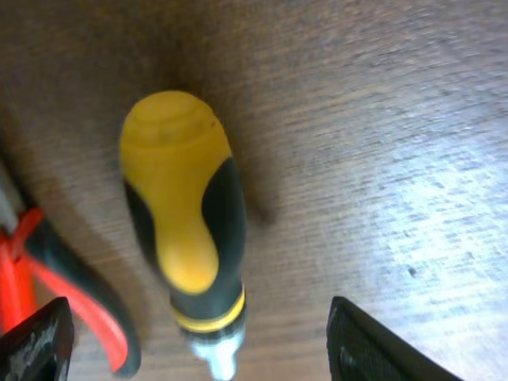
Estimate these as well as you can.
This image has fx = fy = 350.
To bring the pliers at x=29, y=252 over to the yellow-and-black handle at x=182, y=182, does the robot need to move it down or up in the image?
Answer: up
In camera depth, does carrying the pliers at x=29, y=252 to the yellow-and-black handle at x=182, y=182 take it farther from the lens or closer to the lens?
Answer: closer
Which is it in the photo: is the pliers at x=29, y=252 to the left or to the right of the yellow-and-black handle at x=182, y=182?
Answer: left
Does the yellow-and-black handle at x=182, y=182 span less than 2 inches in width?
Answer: Yes.
